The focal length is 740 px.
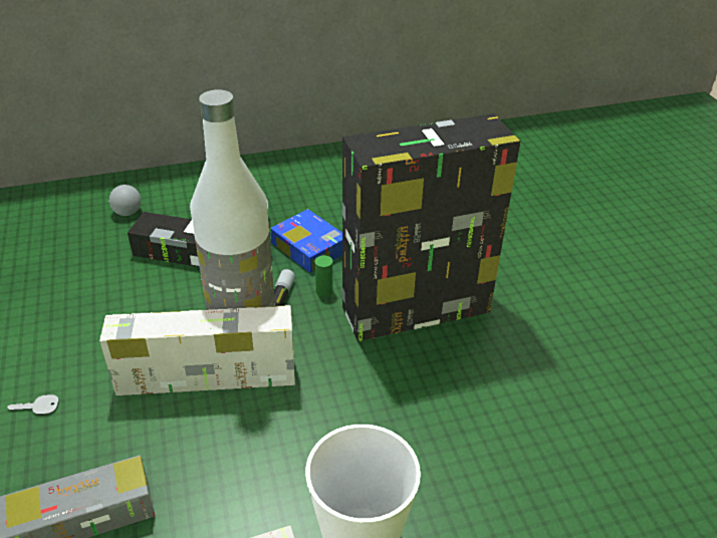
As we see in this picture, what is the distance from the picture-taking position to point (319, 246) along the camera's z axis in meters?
0.938

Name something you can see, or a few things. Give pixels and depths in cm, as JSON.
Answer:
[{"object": "bottle", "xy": [230, 217], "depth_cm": 70.3}, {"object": "ball", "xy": [125, 200], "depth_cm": 99.8}, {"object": "box", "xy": [46, 516], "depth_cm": 63.1}, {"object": "battery", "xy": [283, 286], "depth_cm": 89.2}]

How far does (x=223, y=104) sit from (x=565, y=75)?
0.764m

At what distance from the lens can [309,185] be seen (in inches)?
42.98

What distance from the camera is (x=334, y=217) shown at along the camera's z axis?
1031 millimetres

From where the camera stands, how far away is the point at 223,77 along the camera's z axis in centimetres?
106.5

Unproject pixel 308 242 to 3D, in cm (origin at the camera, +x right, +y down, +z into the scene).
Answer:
(-6.4, -3.4, 94.4)

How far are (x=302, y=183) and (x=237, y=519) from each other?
0.553 meters

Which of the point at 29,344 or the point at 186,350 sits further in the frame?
the point at 29,344

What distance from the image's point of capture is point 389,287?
808 millimetres

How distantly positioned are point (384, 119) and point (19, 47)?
53.9 centimetres

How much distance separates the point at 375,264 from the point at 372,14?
46.5 centimetres

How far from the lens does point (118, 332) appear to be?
735mm

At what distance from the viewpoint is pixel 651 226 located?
1.026 m

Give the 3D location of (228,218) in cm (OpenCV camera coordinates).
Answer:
(-12.4, -4.9, 70.3)

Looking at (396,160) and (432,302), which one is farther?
(432,302)

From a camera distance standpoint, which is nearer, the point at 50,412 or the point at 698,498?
the point at 698,498

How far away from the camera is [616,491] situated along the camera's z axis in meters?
0.704
